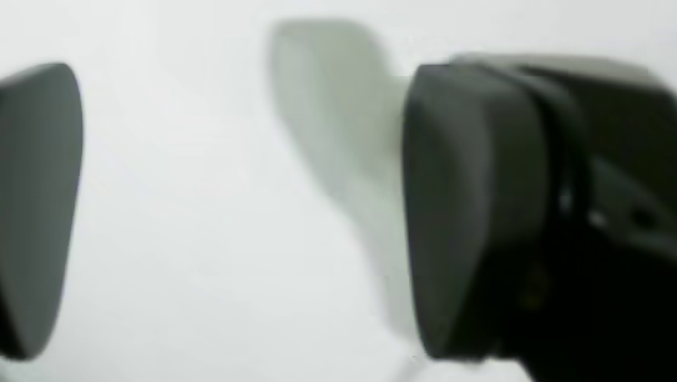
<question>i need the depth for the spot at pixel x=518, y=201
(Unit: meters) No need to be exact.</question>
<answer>0.07 meters</answer>
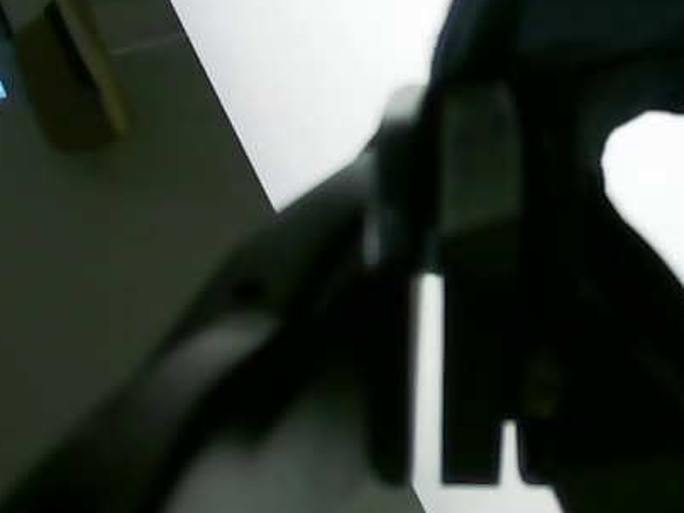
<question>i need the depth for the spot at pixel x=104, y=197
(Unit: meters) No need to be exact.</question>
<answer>2.26 meters</answer>
